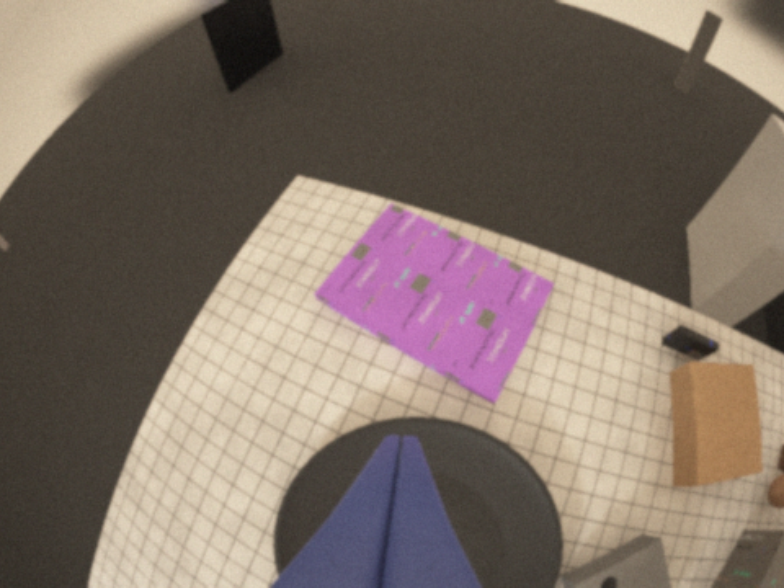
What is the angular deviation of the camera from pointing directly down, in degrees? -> 28
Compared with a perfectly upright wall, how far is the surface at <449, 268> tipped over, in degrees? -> 90
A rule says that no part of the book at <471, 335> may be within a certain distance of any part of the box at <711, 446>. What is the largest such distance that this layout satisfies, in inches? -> 6
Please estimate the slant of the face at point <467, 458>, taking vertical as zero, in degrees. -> 70
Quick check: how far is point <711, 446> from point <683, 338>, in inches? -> 5
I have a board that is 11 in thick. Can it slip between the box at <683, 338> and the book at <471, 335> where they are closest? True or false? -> false
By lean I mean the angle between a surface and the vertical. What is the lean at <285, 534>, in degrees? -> 63
